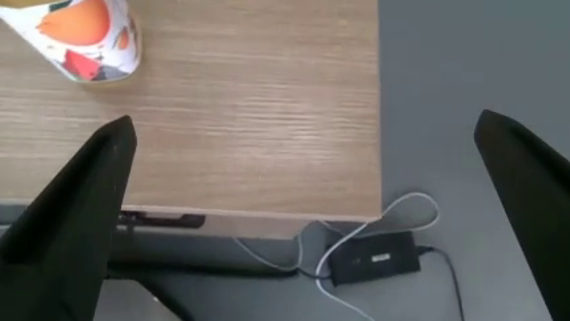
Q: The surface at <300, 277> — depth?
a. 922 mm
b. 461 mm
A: a
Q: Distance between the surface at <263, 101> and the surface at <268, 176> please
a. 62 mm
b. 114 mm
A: a
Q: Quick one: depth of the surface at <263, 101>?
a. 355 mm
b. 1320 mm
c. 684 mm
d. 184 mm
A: a
